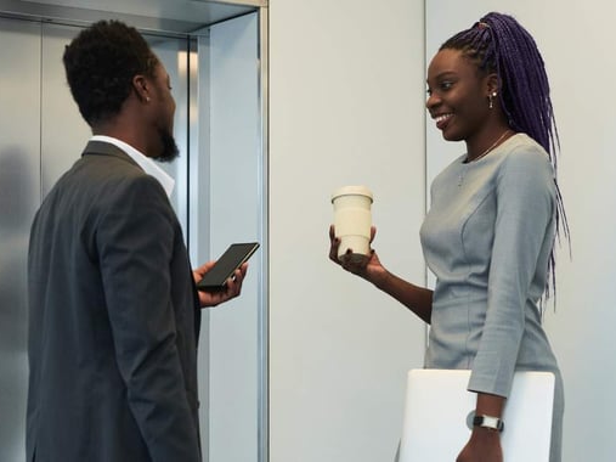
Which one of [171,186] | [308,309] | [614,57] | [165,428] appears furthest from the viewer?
[308,309]

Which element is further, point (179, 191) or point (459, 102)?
point (179, 191)

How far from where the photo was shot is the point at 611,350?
10.3 feet

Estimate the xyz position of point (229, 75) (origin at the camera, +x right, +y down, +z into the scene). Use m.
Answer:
(-0.28, -0.54, 3.91)

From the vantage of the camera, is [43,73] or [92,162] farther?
[43,73]

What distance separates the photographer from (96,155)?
2.05 meters

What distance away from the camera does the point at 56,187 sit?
81.7 inches

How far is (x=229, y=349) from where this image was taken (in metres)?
3.89

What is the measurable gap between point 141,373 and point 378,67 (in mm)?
2305

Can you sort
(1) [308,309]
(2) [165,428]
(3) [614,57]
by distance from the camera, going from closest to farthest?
(2) [165,428], (3) [614,57], (1) [308,309]

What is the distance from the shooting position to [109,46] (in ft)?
6.71

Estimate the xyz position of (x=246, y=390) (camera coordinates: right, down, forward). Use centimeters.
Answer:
(-21, 54, 380)

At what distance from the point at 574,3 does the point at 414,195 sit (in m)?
0.94

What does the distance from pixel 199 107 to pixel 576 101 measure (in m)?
1.39

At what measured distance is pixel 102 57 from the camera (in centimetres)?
205

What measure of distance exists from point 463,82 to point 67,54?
2.73 ft

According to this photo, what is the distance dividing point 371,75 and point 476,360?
6.52 ft

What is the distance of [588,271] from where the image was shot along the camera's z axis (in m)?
3.23

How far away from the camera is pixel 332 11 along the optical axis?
3.88m

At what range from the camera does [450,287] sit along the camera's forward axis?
91.3 inches

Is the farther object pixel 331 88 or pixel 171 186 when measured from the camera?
pixel 331 88

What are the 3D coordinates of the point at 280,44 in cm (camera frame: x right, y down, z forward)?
(-9, -63, 379)

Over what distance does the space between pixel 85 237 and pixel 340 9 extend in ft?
7.15
